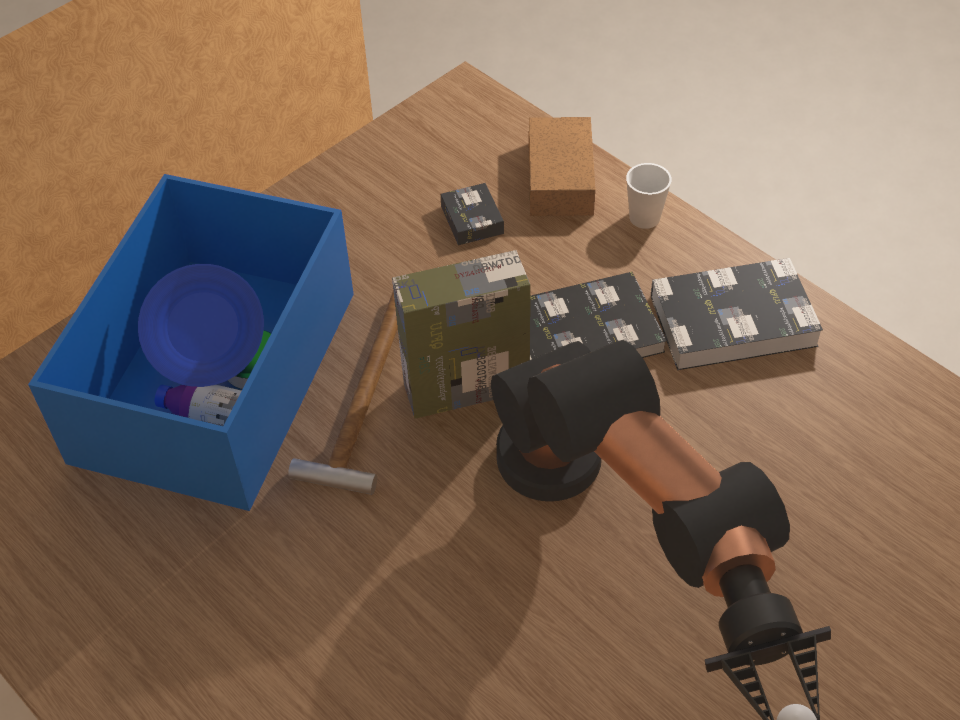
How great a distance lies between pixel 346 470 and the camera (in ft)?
5.535

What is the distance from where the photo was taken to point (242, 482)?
163.5 centimetres

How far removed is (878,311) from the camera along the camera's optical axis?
2.669 metres

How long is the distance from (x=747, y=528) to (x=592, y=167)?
2.427 feet

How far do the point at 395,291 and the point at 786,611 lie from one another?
605 millimetres

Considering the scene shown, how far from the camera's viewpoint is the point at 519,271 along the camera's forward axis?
163.6 cm

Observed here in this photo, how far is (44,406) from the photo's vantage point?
163.1cm

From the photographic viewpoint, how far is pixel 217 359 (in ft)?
5.727

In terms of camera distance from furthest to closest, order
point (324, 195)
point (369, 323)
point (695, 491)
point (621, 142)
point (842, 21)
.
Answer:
1. point (842, 21)
2. point (621, 142)
3. point (324, 195)
4. point (369, 323)
5. point (695, 491)

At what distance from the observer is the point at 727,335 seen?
1.798 meters

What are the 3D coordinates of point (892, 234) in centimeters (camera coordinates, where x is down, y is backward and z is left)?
(-26.4, -280.1, -86.9)

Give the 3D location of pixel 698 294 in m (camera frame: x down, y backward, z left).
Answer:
(-0.091, -1.845, -0.303)

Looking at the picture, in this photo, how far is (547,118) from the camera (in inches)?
80.83

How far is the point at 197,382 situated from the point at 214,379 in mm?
22

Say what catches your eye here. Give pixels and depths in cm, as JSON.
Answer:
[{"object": "book", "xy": [595, 317], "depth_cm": 183.7}, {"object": "box", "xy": [561, 166], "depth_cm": 198.5}]

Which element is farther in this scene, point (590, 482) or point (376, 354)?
point (376, 354)

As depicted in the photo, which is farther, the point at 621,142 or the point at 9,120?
the point at 621,142

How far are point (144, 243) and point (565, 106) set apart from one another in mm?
1500
